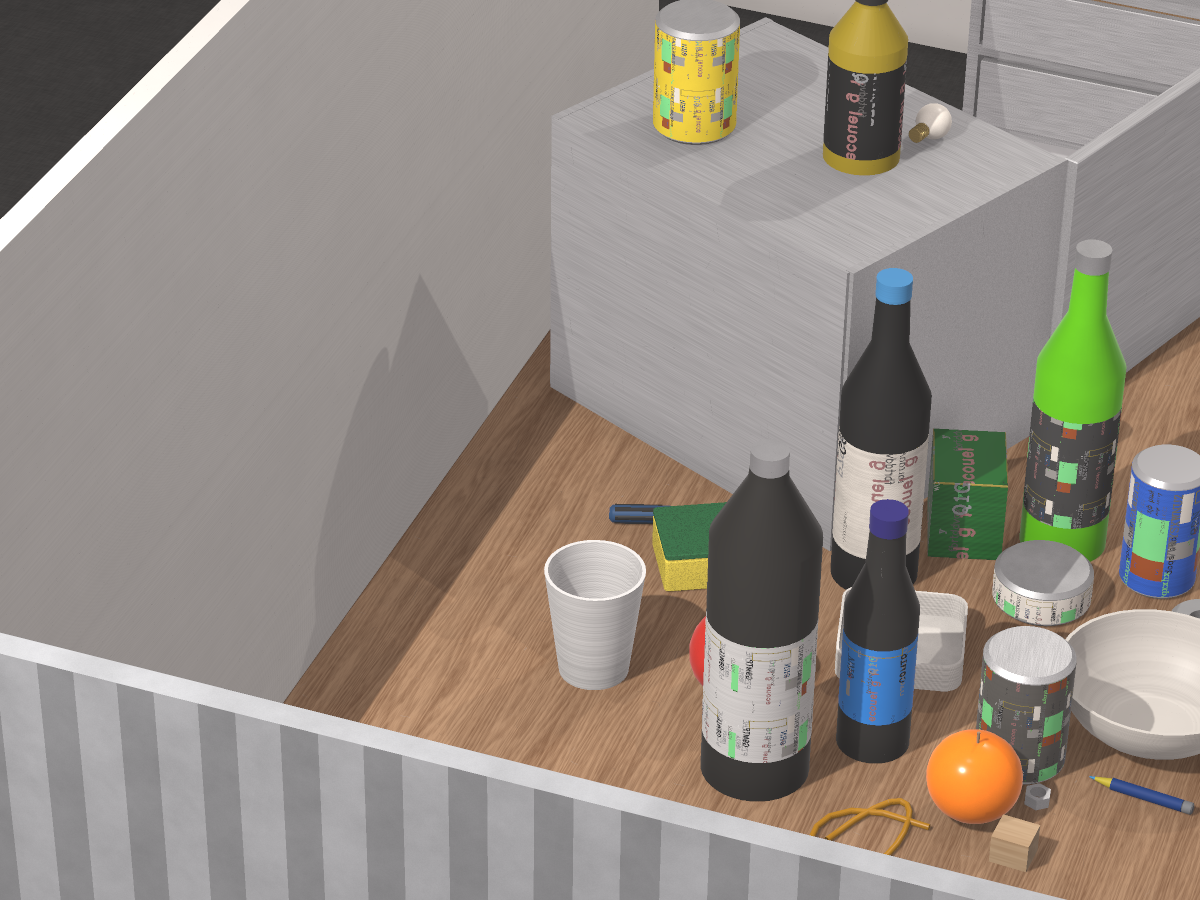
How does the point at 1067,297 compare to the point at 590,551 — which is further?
the point at 1067,297

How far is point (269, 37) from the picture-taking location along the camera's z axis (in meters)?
2.692

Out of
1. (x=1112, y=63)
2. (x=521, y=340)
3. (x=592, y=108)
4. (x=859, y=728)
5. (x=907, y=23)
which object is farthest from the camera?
(x=907, y=23)

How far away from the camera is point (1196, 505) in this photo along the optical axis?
295.1cm

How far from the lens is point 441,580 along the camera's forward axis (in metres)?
3.013

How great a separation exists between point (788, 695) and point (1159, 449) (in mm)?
460

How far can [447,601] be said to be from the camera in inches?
117.65

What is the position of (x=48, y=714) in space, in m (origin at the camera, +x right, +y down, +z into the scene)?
(-0.365, 0.175, 2.304)

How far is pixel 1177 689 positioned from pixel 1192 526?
0.155 metres

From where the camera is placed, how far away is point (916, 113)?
122.74 inches

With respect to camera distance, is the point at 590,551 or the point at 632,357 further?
the point at 632,357

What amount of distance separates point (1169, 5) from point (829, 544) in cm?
151.0

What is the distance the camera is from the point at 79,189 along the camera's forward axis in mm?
2432

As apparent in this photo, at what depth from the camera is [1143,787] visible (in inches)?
109.52

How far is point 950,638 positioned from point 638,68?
91.2cm

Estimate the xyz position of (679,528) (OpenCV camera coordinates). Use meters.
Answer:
(0.069, 0.068, 3.012)

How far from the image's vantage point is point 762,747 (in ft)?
9.005
